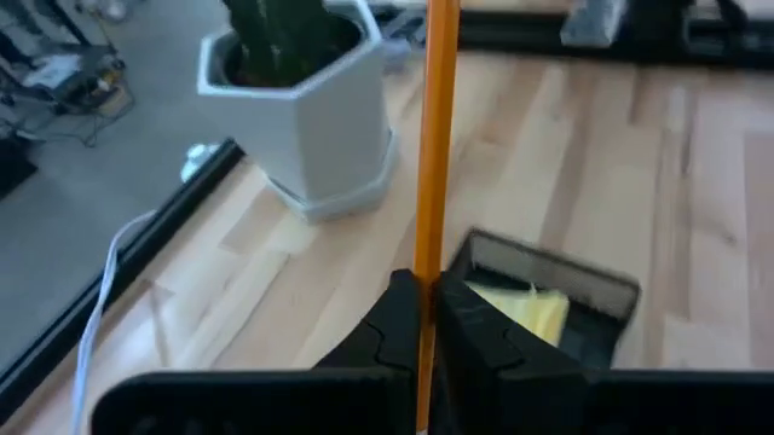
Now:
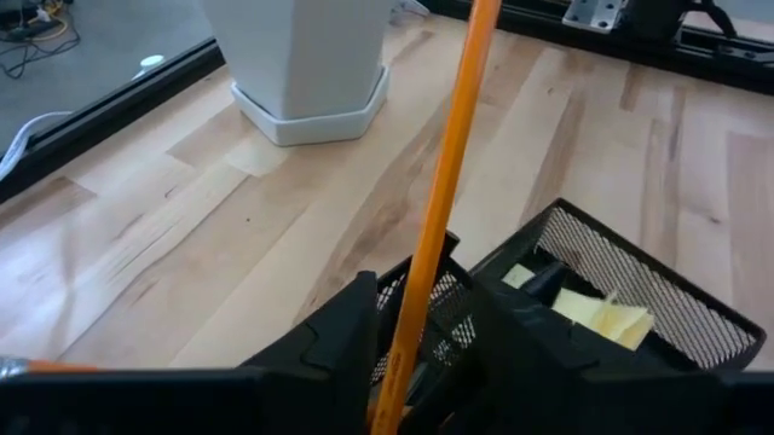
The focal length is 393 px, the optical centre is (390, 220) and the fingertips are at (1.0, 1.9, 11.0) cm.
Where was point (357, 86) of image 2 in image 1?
[368, 158]
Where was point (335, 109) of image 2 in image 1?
[353, 184]
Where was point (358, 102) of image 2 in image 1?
[372, 172]
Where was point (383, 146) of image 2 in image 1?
[400, 208]
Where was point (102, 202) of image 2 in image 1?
[177, 298]
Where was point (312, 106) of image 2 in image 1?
[332, 187]
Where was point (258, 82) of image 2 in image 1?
[282, 176]
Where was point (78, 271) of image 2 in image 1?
[171, 362]
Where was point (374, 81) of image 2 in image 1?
[383, 148]
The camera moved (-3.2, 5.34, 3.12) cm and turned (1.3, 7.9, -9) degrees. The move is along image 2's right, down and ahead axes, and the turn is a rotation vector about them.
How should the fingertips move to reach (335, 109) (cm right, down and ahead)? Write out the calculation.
Same point in image 1: (353, 184)
Lens distortion: small
Corrected for the turn = (353, 184) rotated by (-1.3, -7.9, 9) degrees = (303, 183)
Shift in y = 183 - 109 = 74 px
Pixels from centre = 183 - 220 = -37 px
Depth = (focal length · move down - pixels from centre · move ahead) / shift = (393 · 5.34 - (-37) · 3.12) / 74 = (2098.62 - (-115.44)) / 74 = 2214.06 / 74 = 29.9 cm
Right of the camera = (x - centre x) · depth / focal length = (335 - 390) · 29.9 / 393 = -4.2 cm
Down from the camera = (y - centre y) · depth / focal length = (109 - 220) · 29.9 / 393 = -8.4 cm
From the fingertips = (right, down, depth) - fingertips = (-4.2, -8.4, 29.9) - (1.0, 1.9, 11.0) = (-5.2, -10.3, 18.9) cm
If I closed now, would that point be between the fingertips? no
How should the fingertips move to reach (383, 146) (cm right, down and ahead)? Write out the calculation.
Same point in image 1: (400, 208)
Lens distortion: small
Corrected for the turn = (400, 208) rotated by (-1.3, -7.9, 9) degrees = (347, 214)
Shift in y = 214 - 146 = 68 px
Pixels from centre = 214 - 220 = -6 px
Depth = (focal length · move down - pixels from centre · move ahead) / shift = (393 · 5.34 - (-6) · 3.12) / 68 = (2098.62 - (-18.72)) / 68 = 2117.34 / 68 = 31.1 cm
Right of the camera = (x - centre x) · depth / focal length = (383 - 390) · 31.1 / 393 = -0.6 cm
Down from the camera = (y - centre y) · depth / focal length = (146 - 220) · 31.1 / 393 = -5.9 cm
From the fingertips = (right, down, depth) - fingertips = (-0.6, -5.9, 31.1) - (1.0, 1.9, 11.0) = (-1.6, -7.8, 20.1) cm
If I closed now, would that point be between the fingertips? no
